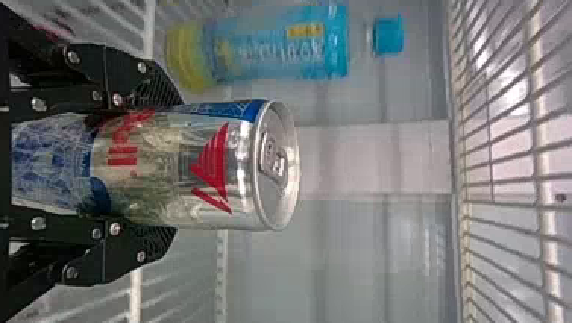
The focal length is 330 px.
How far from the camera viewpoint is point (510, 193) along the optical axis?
341 millimetres

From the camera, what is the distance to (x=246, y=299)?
0.414 metres

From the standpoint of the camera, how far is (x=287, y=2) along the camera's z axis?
1.431 ft

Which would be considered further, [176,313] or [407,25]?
[407,25]

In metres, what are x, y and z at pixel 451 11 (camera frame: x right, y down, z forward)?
(0.191, -0.174, 0.378)

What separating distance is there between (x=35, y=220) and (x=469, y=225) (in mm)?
366

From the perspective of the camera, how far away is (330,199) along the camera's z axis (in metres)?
0.403

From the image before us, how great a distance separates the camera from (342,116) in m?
0.416

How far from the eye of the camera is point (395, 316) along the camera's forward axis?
1.231 feet

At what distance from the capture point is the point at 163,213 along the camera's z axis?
129 millimetres

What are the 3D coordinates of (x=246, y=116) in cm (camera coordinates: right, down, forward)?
(-1.5, -1.7, 12.4)

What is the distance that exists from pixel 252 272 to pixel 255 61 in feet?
0.866

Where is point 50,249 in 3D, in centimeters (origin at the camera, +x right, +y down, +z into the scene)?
(-8.0, 3.0, 11.1)

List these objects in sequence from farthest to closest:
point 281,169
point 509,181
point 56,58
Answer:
point 509,181
point 281,169
point 56,58

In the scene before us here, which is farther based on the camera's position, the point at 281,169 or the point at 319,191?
the point at 319,191

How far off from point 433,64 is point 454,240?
20.9 centimetres

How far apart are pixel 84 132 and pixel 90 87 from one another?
27 mm

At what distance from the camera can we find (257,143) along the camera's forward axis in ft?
0.394

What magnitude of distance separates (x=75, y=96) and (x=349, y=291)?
14.20 inches

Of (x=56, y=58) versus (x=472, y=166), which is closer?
(x=56, y=58)

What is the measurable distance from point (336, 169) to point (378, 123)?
77mm

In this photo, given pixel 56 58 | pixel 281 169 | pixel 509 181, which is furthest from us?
pixel 509 181

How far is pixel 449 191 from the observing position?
36.3 centimetres
